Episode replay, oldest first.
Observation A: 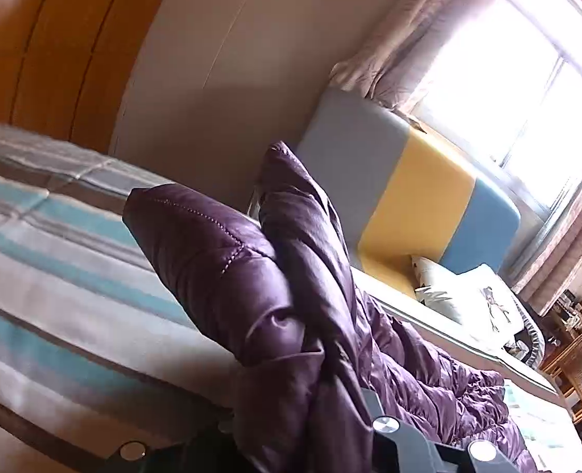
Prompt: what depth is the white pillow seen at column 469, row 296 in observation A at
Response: 0.92 meters

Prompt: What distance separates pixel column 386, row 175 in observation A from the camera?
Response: 1.20 meters

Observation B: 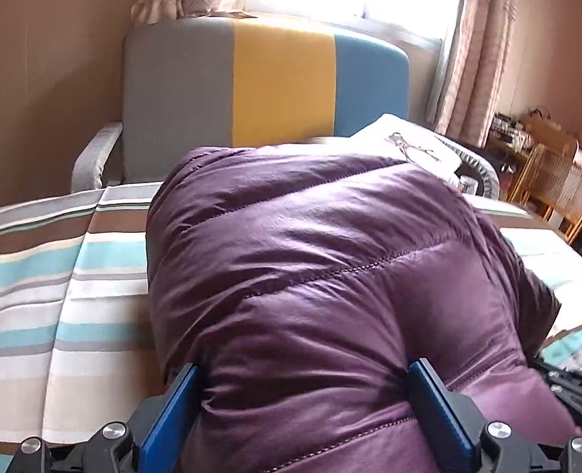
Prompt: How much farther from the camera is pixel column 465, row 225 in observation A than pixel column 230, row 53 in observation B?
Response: 0.31 meters

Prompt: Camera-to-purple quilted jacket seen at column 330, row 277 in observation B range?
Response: 0.12 meters

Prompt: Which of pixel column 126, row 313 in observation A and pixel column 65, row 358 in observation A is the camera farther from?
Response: Pixel column 126, row 313 in observation A

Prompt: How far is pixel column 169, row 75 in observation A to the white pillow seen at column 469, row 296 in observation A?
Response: 1.62 meters

